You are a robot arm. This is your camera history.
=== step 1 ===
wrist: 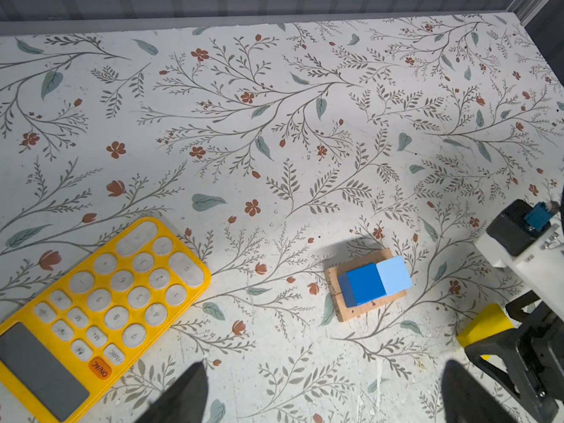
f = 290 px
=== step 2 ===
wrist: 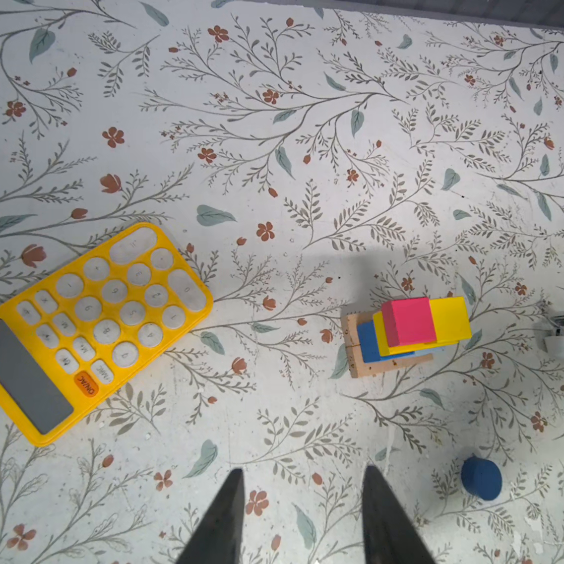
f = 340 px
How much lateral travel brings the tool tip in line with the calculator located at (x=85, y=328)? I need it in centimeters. 14.6 centimetres left
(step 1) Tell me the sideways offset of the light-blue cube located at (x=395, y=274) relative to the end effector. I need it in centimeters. 7.0 centimetres right
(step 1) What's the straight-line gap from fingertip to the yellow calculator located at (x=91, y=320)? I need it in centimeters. 22.4 centimetres
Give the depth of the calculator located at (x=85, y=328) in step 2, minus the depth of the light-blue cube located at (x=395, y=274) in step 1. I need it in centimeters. -4.4 centimetres
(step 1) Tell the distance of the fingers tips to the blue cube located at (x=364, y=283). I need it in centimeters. 17.1 centimetres
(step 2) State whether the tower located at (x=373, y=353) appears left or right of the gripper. right
